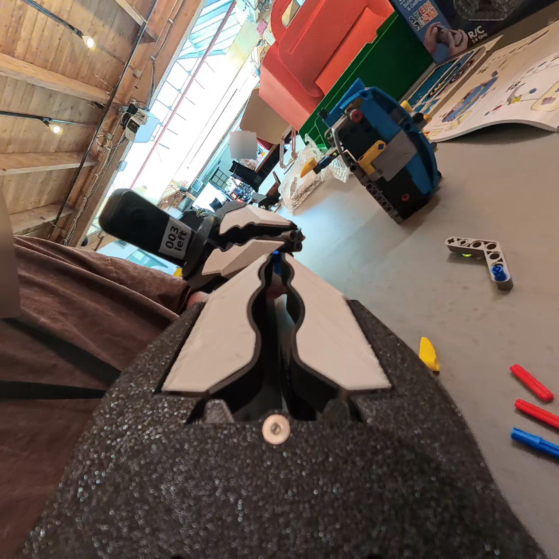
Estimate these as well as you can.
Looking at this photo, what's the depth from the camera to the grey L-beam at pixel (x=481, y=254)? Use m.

Approximately 0.15 m.

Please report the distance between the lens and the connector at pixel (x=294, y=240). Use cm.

It's roughly 15 cm from the lens.

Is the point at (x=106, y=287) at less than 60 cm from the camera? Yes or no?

Yes

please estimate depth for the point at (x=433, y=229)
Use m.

It's about 0.20 m away.

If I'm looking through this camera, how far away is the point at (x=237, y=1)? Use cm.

It's roughly 470 cm from the lens.

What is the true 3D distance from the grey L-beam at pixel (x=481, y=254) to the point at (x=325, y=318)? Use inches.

The distance is about 5 in.

